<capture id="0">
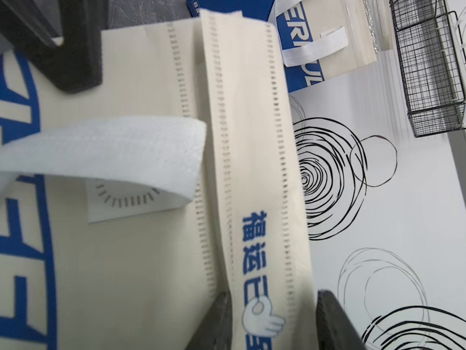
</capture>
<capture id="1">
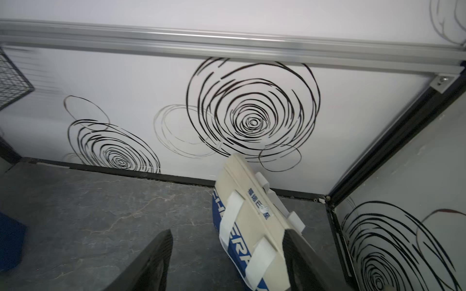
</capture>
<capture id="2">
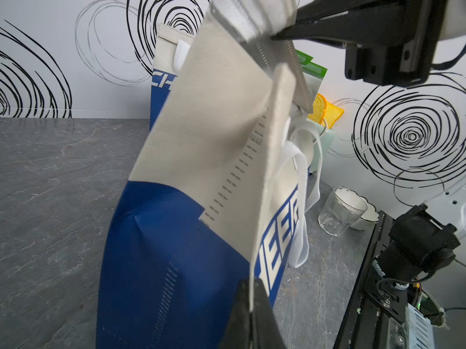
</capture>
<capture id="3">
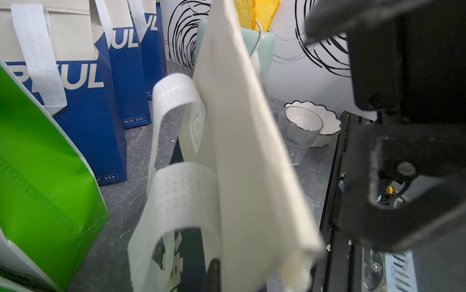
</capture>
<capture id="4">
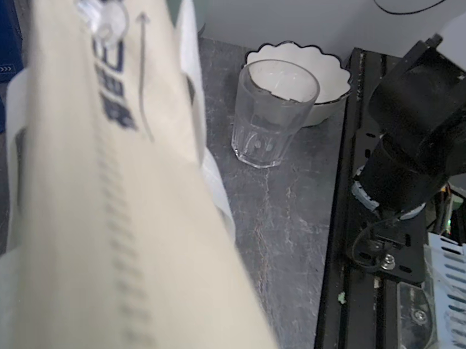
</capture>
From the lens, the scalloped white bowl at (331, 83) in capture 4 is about 53.2 centimeters away.
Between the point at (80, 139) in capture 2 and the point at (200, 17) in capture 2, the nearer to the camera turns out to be the point at (80, 139) in capture 2.
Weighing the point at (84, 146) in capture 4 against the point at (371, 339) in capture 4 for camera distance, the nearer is the point at (84, 146) in capture 4.
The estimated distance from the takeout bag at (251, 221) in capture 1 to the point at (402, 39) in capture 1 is 36.1 centimeters.
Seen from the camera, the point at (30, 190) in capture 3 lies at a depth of 17.6 centimeters.
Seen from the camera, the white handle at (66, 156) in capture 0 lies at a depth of 9.1 centimeters.
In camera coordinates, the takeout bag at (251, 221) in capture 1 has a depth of 27.0 centimeters.
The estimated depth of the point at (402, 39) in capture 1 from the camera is 25.6 centimeters.
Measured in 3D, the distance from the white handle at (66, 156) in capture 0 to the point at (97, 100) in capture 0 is 2.7 centimeters.
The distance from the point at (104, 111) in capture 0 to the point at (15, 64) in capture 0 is 3.7 centimeters.
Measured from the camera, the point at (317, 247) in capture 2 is 40.3 centimeters away.
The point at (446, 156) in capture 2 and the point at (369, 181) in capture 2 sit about 20.1 centimeters from each other.
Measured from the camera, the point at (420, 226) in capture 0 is 54.9 centimeters away.
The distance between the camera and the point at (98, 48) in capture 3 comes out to 24.5 centimeters.
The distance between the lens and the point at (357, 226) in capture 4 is 42.2 centimeters.
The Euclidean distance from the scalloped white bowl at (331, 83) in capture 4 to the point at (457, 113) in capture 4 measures 20.9 centimeters.
